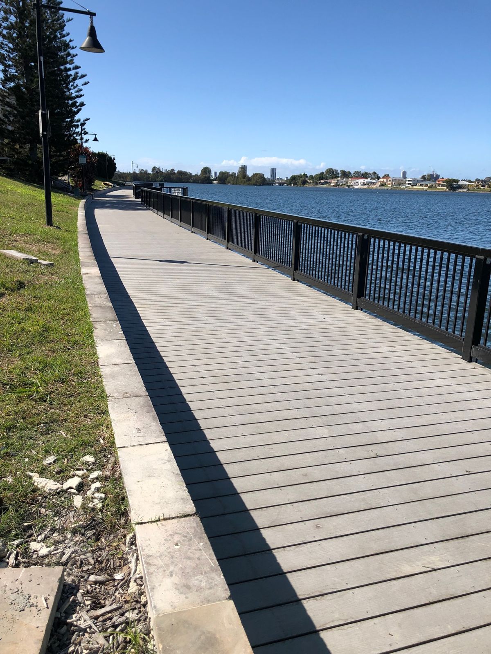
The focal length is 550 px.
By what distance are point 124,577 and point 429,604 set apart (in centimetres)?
122

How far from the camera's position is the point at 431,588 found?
2.29 meters

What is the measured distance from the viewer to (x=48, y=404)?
359cm

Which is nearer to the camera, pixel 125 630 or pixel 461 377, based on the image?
pixel 125 630

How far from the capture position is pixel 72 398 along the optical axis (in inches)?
146

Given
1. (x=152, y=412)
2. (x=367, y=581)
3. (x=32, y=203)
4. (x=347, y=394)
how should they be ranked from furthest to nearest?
(x=32, y=203), (x=347, y=394), (x=152, y=412), (x=367, y=581)

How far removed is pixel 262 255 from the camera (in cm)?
1092

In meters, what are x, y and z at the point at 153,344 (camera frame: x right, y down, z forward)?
(-0.92, 0.17, 5.48)

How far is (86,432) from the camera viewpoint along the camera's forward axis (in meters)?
3.25

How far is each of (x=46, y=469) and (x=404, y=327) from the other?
16.0 feet

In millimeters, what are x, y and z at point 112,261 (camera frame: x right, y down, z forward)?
(-2617, -1282, 10773)

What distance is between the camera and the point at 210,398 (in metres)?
4.15

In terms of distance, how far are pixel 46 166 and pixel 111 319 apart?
9.54m

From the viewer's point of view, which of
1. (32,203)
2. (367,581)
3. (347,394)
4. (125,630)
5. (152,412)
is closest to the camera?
(125,630)

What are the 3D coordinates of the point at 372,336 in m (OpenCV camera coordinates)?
(1.41, 0.11, 6.07)

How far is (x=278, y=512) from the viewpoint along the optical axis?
2.77 m

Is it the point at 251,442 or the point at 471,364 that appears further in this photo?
the point at 471,364

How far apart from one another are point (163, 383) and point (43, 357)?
3.22 feet

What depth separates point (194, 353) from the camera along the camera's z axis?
524 centimetres

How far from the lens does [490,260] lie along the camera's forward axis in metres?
4.85

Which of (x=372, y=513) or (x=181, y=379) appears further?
(x=181, y=379)

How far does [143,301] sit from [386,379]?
388 centimetres

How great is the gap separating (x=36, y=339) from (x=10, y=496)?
242 cm
